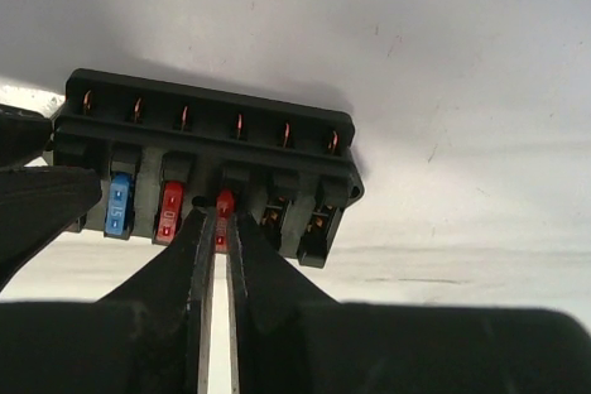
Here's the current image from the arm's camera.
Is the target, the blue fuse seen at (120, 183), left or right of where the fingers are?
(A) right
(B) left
(B) left
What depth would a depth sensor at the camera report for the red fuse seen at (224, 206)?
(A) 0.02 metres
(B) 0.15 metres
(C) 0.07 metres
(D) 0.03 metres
(B) 0.15 metres
